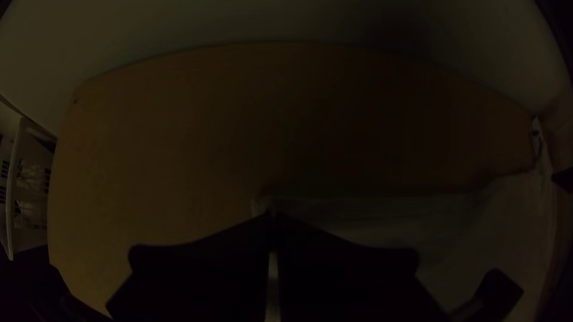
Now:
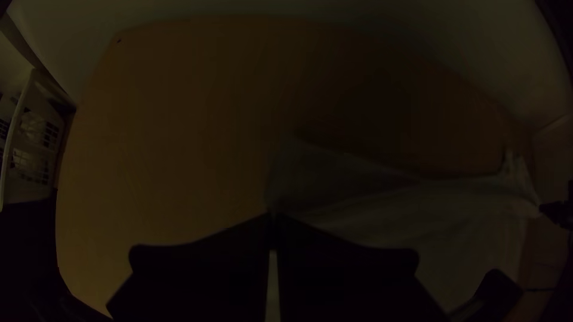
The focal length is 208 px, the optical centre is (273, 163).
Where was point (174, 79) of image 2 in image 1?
[122, 169]
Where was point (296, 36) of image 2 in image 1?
[284, 74]
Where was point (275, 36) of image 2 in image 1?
[250, 79]
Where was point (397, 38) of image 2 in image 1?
[429, 51]
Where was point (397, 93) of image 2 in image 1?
[439, 154]
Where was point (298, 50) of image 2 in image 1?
[288, 102]
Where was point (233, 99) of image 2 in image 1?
[191, 209]
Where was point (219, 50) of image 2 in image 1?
[171, 117]
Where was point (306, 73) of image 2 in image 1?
[301, 148]
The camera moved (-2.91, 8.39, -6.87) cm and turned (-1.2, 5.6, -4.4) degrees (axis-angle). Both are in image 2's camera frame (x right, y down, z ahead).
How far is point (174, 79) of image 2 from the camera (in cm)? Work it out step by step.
Match in image 1: (122, 169)
Lens distortion: too large to triangulate
Depth by eye ≈ 19.1 cm
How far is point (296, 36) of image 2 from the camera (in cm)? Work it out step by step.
Match in image 1: (284, 74)
Lens distortion: too large to triangulate
Depth by eye ≈ 21.7 cm
